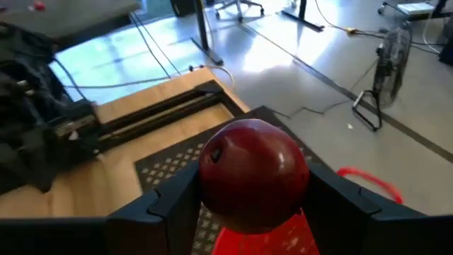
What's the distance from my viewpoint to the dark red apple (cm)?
Approx. 8.4 cm.
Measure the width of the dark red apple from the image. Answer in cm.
Approx. 4.4 cm.
